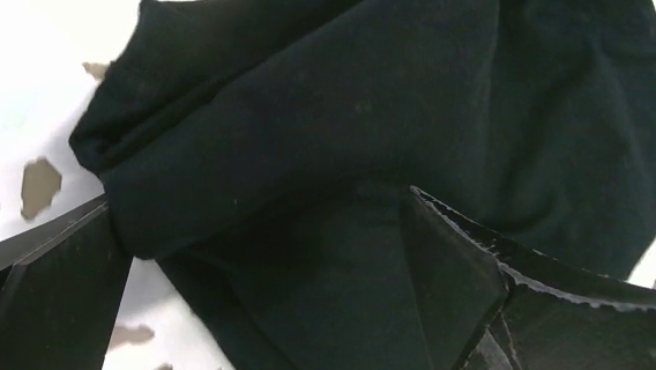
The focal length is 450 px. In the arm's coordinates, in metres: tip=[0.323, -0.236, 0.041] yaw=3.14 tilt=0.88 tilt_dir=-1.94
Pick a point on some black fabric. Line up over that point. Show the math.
Black fabric: at (449, 51)
Going straight down, the gripper lands at: (269, 196)
Gap right in the image ≈ 0.065 m
Gap up in the image ≈ 0.049 m
Image right, in the arm's axes = (cos(yaw), sin(yaw)) = (cos(3.14), sin(3.14)) = (-1.000, 0.002)
Image up, in the arm's axes = (-sin(yaw), cos(yaw)) = (-0.002, -1.000)
Move = gap right × image right + gap up × image up = 0.065 × (-1.000, 0.002) + 0.049 × (-0.002, -1.000) = (-0.065, -0.049) m
Target = tip + move = (0.323, -0.236) + (-0.065, -0.049) = (0.258, -0.285) m
Length of the move = √((-0.065)² + (-0.049)²) = 0.081 m
Lined up to begin with (within 0.02 m)? 0.081 ≥ 0.02, so no
